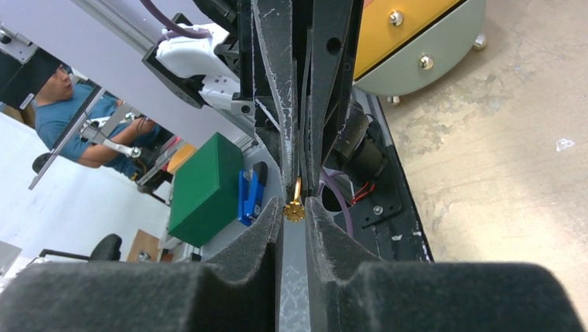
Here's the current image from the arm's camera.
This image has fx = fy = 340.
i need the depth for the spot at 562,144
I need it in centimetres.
36 centimetres
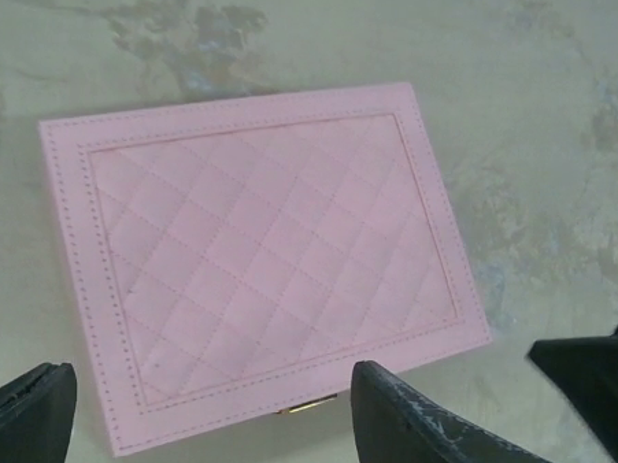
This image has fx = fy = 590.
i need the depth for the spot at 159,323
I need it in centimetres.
28 centimetres
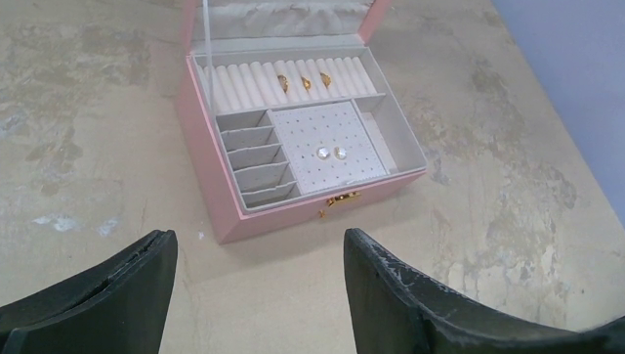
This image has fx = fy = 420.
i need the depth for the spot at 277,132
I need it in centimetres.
41 centimetres
